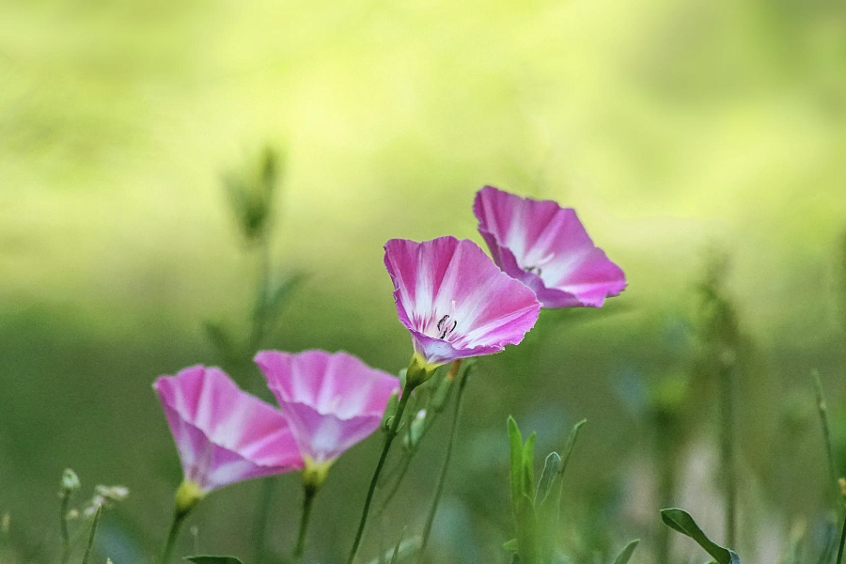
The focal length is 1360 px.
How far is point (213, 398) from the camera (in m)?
0.26
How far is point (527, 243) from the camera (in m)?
0.25
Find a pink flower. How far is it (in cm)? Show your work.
Position in the image: (456, 299)
Endpoints: (384, 258), (522, 338)
Size in pixels = sqrt((522 - 384)^2 + (338 - 258)^2) = 160 px
Actual size ≈ 2.6 cm
Depth = focal length * actual size / size in pixels = 1360 * 2.6 / 160 = 22.1 cm
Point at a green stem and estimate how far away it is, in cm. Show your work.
Position in the image: (446, 464)
Endpoints: (419, 560), (468, 370)
Size in pixels = sqrt((468 - 419)^2 + (560 - 370)^2) = 196 px
Actual size ≈ 3.3 cm
Depth = focal length * actual size / size in pixels = 1360 * 3.3 / 196 = 22.9 cm
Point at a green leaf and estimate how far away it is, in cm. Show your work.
Position in the image: (515, 462)
Endpoints: (513, 417), (515, 518)
Size in pixels = sqrt((515 - 513)^2 + (518 - 417)^2) = 101 px
Actual size ≈ 1.6 cm
Depth = focal length * actual size / size in pixels = 1360 * 1.6 / 101 = 21.5 cm
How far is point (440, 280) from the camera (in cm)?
22.7
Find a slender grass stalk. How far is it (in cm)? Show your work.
Position in the image: (728, 449)
Endpoints: (725, 359), (732, 545)
Size in pixels = sqrt((732 - 725)^2 + (545 - 359)^2) = 186 px
Actual size ≈ 3.8 cm
Depth = focal length * actual size / size in pixels = 1360 * 3.8 / 186 = 27.8 cm
